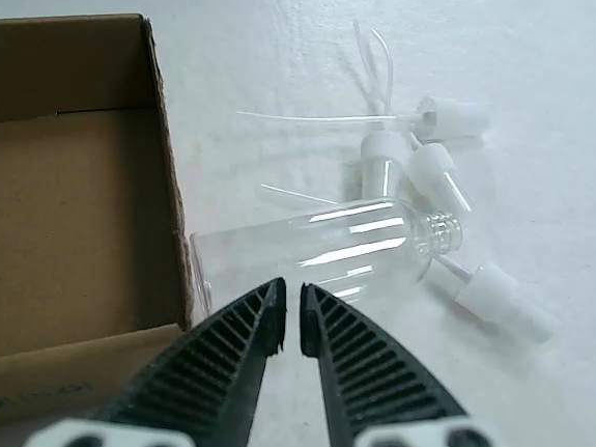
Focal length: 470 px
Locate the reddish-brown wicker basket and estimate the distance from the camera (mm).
Reddish-brown wicker basket not found
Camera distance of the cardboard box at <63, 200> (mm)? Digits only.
217
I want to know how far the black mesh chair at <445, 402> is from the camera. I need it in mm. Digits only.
No black mesh chair in view
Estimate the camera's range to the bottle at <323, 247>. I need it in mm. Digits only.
220
